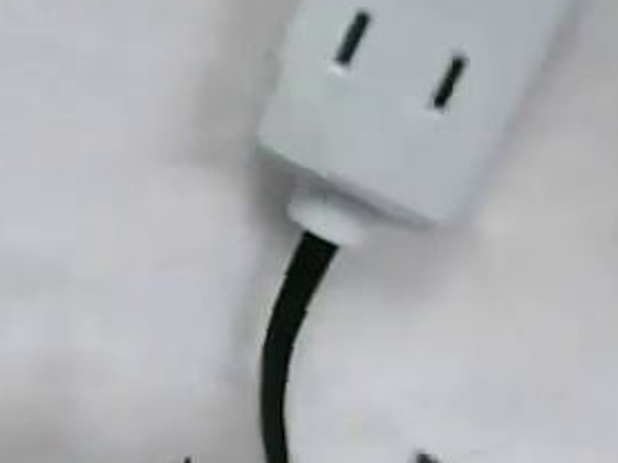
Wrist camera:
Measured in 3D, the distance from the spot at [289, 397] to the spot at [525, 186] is 2 inches.
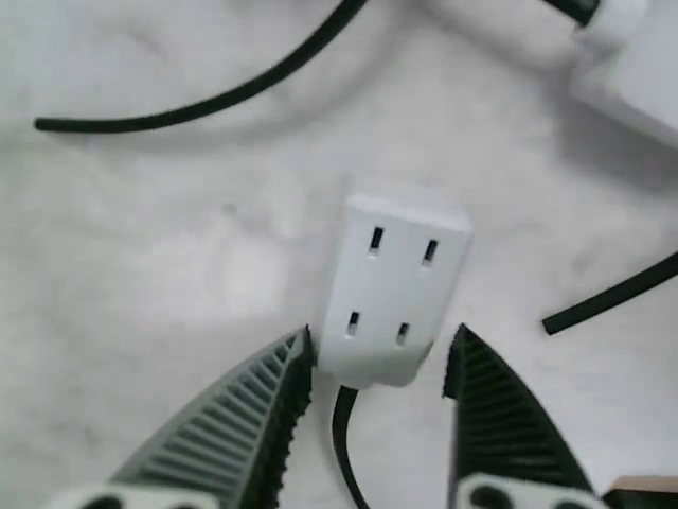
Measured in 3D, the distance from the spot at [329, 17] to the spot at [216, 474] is 4 inches.
